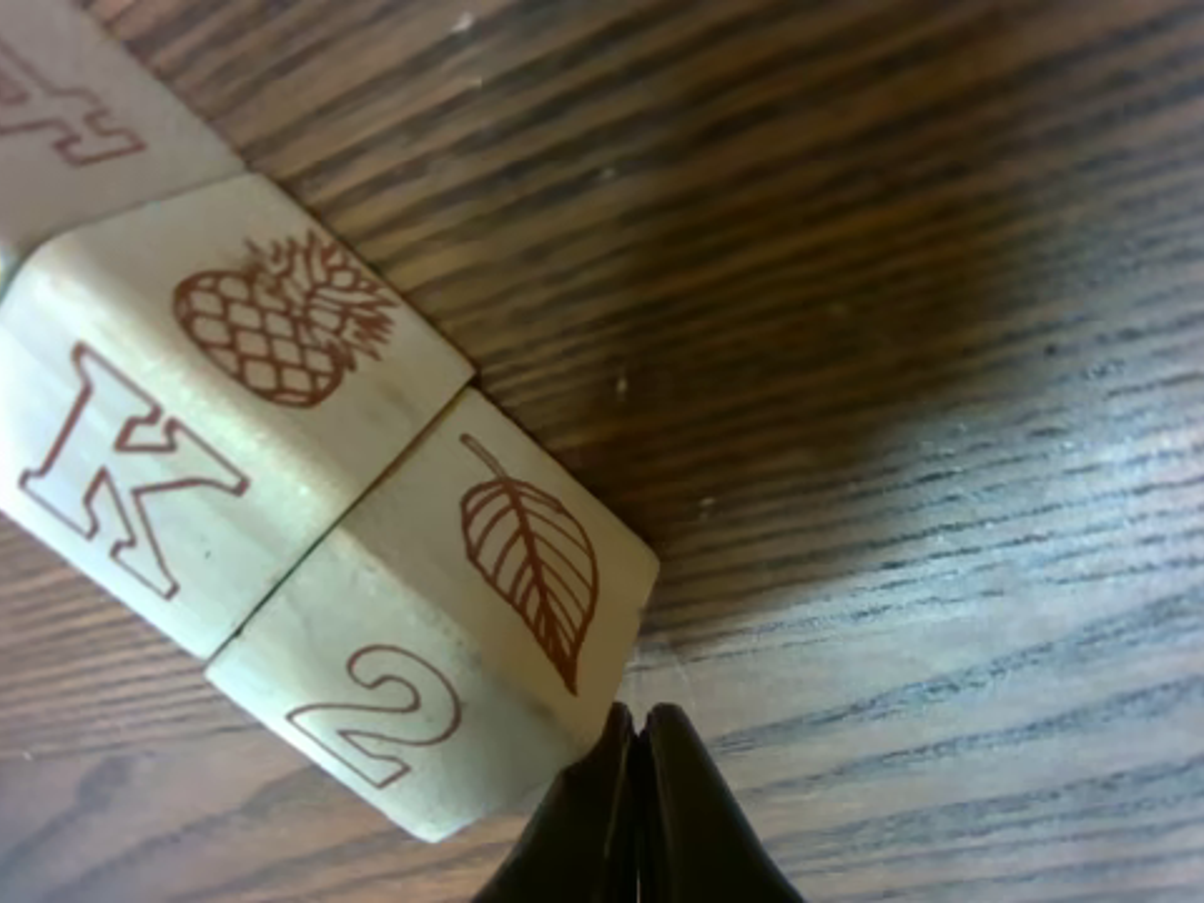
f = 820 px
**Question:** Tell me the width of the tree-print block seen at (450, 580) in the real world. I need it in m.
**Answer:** 0.039 meters

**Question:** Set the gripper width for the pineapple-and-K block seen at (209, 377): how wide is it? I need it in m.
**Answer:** 0.032 meters

